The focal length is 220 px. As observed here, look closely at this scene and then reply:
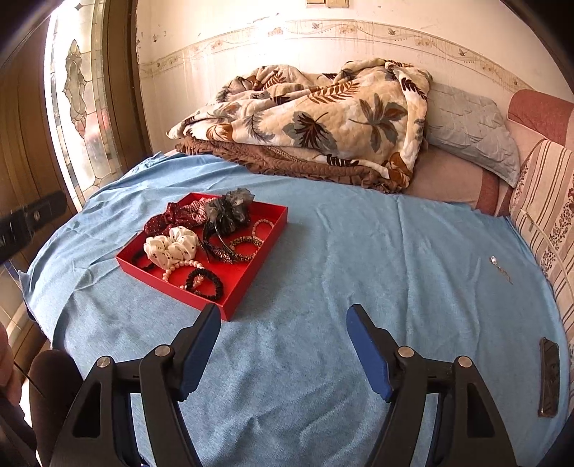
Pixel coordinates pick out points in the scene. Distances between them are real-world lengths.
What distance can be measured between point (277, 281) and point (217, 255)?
105mm

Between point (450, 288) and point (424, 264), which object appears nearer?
point (450, 288)

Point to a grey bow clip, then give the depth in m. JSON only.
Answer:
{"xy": [228, 210], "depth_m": 0.384}

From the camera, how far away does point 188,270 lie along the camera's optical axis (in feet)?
1.062

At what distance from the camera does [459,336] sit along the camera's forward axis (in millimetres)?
217

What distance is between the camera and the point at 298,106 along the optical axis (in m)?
0.513

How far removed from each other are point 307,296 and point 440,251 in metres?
0.282

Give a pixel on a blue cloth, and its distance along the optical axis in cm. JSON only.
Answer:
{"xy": [377, 252], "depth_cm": 35.8}

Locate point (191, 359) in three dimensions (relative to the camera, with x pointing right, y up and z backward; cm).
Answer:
(-3.4, -4.2, -7.0)

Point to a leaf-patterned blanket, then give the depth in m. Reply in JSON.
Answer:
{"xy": [316, 115], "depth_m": 0.482}

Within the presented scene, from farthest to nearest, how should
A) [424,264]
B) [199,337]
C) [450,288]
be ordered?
[424,264]
[450,288]
[199,337]

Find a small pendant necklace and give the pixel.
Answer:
[502, 271]

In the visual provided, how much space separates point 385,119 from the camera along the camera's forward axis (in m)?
0.440

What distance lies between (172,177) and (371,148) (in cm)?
58.9

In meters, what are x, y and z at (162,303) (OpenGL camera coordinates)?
(-0.173, -0.079, -0.276)

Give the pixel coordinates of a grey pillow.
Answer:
(470, 126)

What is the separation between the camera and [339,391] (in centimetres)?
19.0

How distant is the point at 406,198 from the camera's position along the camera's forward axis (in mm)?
509

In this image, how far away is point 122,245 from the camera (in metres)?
0.371

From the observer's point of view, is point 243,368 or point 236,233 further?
point 236,233

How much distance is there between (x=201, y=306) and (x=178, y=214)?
0.210 m

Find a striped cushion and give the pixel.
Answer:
(545, 216)

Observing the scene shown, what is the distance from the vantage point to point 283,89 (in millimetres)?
588
